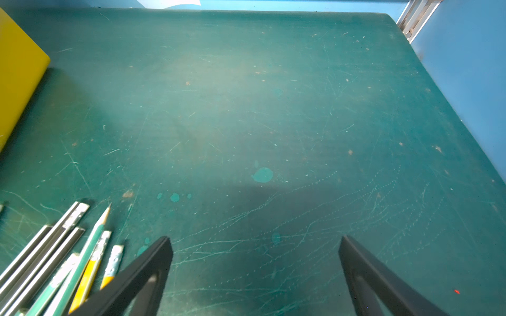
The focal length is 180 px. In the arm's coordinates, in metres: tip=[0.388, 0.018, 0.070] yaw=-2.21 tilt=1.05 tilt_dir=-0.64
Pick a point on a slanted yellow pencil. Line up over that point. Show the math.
Slanted yellow pencil: at (93, 263)
Spot straight below the gripper: (258, 262)
Error right in the picture ≈ -0.127 m
Error up in the picture ≈ -0.003 m
Picture right, in the arm's axes = (cos(yaw), sin(yaw)) = (cos(-2.21), sin(-2.21)) = (-0.597, -0.803)
Picture up, in the arm's axes = (-sin(yaw), cos(yaw)) = (0.803, -0.597)
Move = error right × picture right + error up × picture up = -0.127 × (-0.597, -0.803) + (-0.003) × (0.803, -0.597) = (0.073, 0.104) m
Target = tip + move = (0.388, 0.018) + (0.073, 0.104) = (0.461, 0.122) m
Length of the move = √(0.073² + 0.104²) = 0.127 m
Already lined up (within 0.02 m)? 0.127 ≥ 0.02, so no
